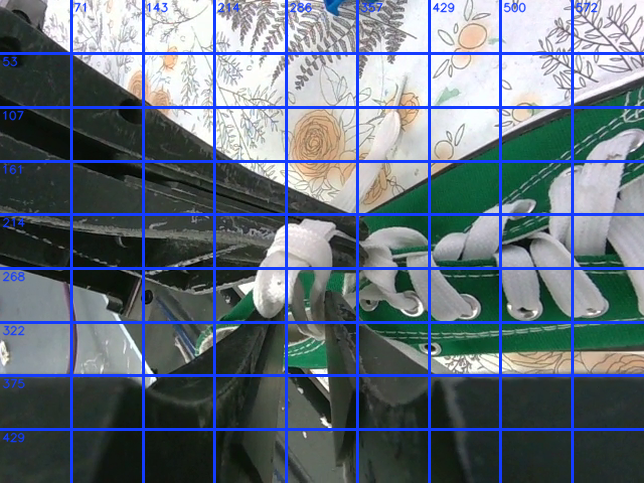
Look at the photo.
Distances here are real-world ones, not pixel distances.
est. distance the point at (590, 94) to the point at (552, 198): 48 millimeters
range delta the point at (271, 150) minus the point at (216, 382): 208 millimeters
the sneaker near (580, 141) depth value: 145 millimeters
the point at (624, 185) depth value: 126 millimeters
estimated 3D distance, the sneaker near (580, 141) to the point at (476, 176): 36 millimeters
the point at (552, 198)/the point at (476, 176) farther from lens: The point at (476, 176)
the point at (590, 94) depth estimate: 151 millimeters
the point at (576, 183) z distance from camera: 132 millimeters
